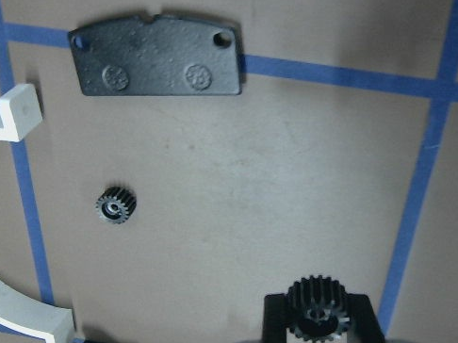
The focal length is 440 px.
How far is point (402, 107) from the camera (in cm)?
23.0
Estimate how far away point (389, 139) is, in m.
0.24
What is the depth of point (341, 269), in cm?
28.1
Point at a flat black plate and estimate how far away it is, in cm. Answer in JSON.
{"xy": [157, 55], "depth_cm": 22.2}
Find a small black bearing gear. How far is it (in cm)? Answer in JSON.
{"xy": [316, 302], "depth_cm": 14.5}
